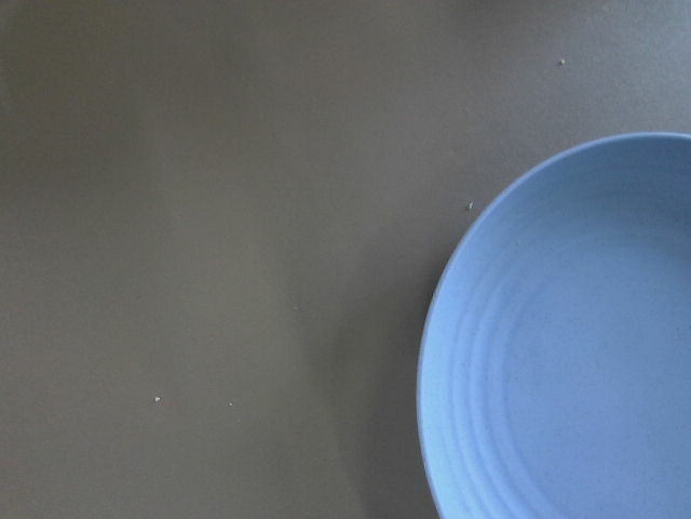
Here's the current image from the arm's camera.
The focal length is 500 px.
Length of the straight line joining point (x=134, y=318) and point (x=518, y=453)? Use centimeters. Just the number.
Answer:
17.8
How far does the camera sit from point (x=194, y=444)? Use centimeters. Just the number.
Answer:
21.2
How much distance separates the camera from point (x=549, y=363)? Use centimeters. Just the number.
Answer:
22.9
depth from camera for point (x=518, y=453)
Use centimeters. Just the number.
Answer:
22.2
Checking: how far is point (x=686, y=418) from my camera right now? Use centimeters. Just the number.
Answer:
23.1
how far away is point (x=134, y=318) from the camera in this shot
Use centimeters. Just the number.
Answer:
21.7
